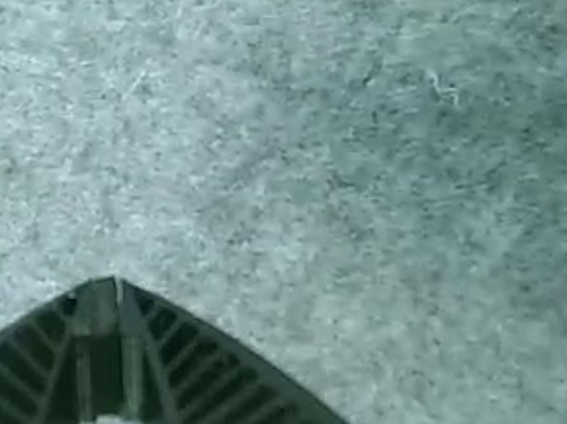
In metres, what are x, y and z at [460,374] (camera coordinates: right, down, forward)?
(0.038, 0.035, 0.200)

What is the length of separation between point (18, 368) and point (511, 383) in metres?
0.124

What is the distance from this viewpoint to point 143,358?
4.57 inches

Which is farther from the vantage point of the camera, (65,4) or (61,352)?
(65,4)

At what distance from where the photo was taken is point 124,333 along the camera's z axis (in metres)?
0.120

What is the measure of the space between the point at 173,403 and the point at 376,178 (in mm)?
96

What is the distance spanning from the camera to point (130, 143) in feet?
0.617

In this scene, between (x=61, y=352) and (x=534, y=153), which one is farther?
(x=534, y=153)

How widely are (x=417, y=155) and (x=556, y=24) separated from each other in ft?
0.123

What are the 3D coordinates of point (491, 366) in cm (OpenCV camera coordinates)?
(4.4, 3.3, 20.0)

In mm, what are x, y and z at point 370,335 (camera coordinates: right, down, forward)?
(18, 27, 198)

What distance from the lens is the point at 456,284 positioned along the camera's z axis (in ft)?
0.643

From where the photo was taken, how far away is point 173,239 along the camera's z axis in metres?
0.193

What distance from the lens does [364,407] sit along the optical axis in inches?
7.93

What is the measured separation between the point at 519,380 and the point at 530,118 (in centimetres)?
5.6

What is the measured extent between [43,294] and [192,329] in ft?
0.286

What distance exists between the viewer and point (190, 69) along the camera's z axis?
7.25 inches

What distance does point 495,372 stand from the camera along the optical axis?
0.200m

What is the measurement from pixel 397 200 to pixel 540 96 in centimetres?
3.5

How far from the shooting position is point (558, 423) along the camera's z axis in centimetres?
20.3
